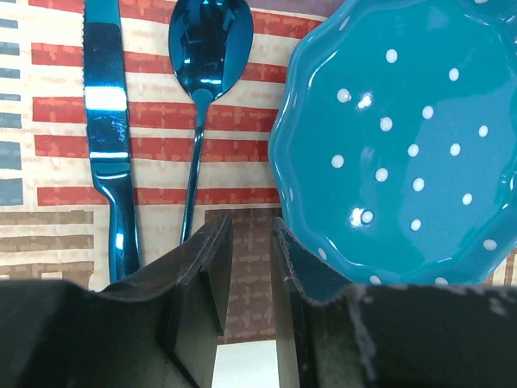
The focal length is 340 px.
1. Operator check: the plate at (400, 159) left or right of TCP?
right
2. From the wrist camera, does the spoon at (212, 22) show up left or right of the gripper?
left
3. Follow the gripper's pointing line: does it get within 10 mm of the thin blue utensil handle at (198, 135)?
No
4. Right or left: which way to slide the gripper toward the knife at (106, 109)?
left
